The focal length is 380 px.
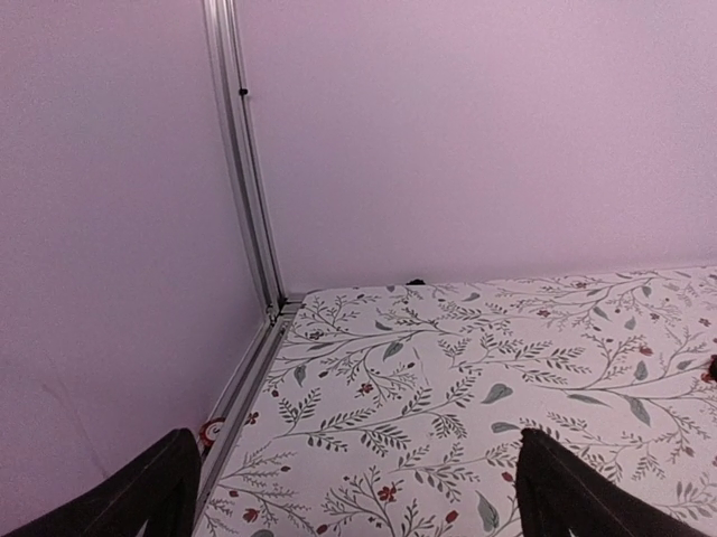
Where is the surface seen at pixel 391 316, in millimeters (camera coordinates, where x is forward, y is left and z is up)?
(441, -42, -61)

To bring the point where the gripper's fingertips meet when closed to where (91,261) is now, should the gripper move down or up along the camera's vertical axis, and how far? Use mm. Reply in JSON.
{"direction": "up", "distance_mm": 53}

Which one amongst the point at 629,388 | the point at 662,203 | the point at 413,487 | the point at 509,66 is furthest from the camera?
the point at 662,203

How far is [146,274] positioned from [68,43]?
20.3cm

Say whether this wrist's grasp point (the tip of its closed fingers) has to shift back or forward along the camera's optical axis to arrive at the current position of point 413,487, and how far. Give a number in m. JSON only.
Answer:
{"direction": "forward", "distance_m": 0.139}

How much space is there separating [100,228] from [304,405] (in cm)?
22.6

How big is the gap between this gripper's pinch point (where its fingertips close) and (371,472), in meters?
0.185

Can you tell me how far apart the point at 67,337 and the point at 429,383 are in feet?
0.970

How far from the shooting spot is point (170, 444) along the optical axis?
0.081m

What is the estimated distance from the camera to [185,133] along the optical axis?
0.359 meters

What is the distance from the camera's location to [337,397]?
0.327 metres

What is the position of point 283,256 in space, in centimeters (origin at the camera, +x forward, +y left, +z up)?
(53.3, 10.0, 0.9)

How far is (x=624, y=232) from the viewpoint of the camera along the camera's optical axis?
0.450 m

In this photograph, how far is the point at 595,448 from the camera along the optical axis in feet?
0.745

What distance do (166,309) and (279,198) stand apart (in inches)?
9.02

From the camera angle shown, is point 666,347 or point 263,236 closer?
point 666,347

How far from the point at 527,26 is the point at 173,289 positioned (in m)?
0.491

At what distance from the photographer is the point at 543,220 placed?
0.464m

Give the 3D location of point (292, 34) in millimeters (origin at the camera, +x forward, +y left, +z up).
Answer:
(406, 76, 280)

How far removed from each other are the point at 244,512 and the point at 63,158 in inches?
10.97

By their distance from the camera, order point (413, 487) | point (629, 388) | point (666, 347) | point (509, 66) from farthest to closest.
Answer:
point (509, 66), point (666, 347), point (629, 388), point (413, 487)

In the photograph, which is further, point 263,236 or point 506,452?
point 263,236

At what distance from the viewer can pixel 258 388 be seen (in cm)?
36.3

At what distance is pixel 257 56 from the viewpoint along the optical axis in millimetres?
422

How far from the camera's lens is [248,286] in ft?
1.621

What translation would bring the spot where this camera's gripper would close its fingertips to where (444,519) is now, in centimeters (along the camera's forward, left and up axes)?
(11.1, -5.7, -11.4)

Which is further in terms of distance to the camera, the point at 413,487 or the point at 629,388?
the point at 629,388
